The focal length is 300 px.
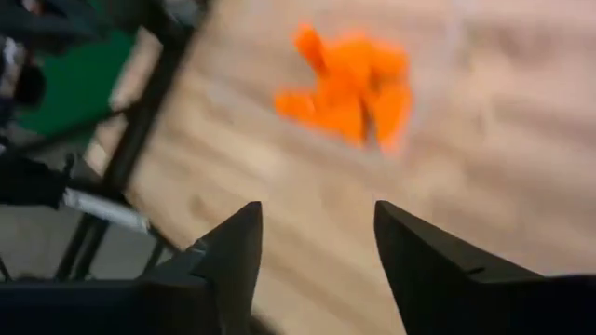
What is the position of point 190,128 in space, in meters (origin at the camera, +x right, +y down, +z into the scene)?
(-0.200, -0.068, 0.567)

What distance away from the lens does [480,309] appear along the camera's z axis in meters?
0.055

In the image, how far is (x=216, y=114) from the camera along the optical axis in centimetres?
54.1

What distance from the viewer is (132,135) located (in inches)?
23.44

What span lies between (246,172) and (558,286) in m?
0.454

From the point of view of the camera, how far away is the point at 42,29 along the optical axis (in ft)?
0.815

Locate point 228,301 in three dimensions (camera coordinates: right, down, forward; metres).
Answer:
(-0.015, 0.030, 0.066)

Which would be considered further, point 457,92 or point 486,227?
point 457,92

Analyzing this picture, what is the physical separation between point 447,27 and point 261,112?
28.7cm

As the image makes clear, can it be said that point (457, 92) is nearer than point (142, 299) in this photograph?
No

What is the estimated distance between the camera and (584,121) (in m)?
0.291

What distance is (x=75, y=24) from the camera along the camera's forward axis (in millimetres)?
263

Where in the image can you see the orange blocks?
(349, 84)

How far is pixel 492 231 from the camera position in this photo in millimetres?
307

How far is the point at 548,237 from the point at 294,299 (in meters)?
0.288

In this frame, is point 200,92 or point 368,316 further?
point 200,92

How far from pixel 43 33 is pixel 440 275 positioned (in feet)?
1.090

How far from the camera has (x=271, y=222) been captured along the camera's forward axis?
0.439m
